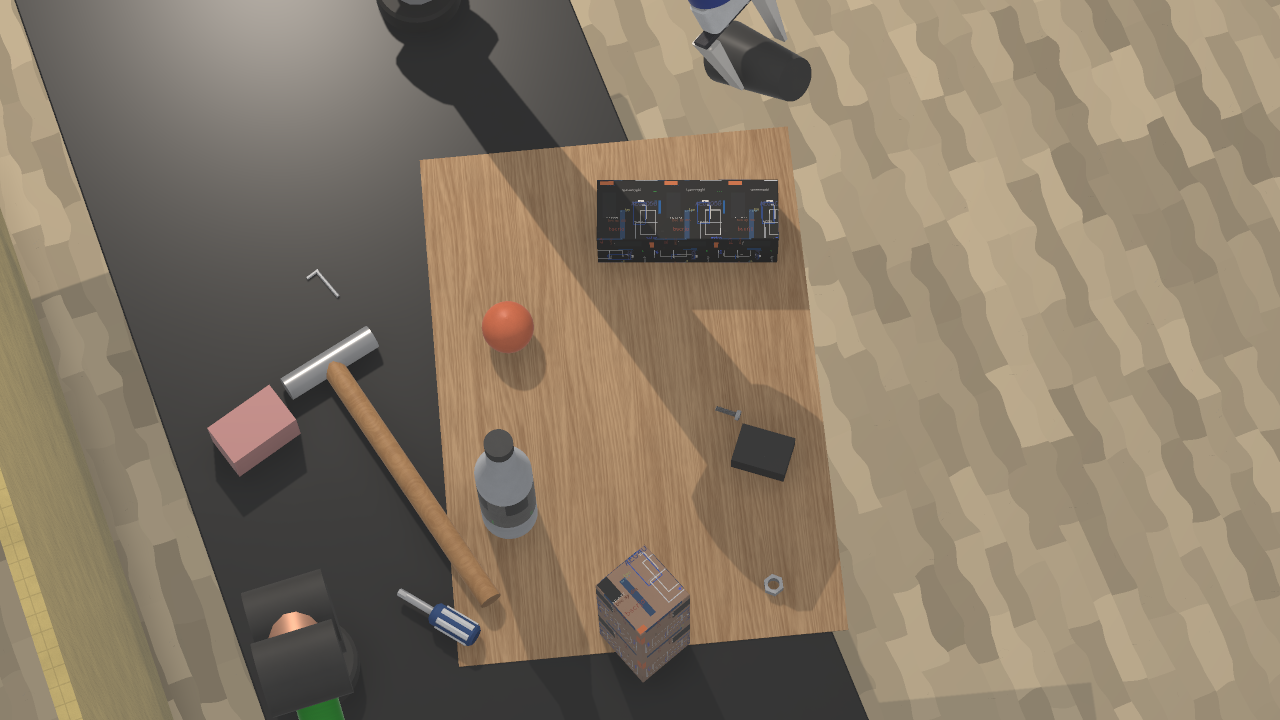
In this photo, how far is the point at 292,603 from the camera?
119.72 inches

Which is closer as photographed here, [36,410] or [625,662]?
[625,662]

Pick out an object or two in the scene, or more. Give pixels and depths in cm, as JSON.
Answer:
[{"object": "screwdriver", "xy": [446, 620], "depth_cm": 343.0}, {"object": "cup", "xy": [762, 64], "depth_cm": 337.2}]

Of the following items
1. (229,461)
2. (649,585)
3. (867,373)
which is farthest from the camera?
(867,373)

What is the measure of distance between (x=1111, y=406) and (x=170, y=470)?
1235mm

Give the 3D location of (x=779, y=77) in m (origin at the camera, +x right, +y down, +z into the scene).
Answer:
(0.144, -0.291, 3.358)

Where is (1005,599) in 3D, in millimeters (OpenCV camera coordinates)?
(469, 308, 4180)

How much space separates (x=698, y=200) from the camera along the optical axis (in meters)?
3.545

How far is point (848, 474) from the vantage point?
166.97 inches

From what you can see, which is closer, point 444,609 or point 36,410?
point 444,609

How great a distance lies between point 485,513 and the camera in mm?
3434

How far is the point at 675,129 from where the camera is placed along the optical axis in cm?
441.4

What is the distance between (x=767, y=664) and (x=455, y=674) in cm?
32.9

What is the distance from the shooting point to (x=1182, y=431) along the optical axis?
4256mm

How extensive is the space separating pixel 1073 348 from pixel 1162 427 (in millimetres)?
157

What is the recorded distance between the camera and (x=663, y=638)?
3.336 metres

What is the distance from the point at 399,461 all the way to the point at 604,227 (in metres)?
0.337

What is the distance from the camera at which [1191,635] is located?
416.1 cm
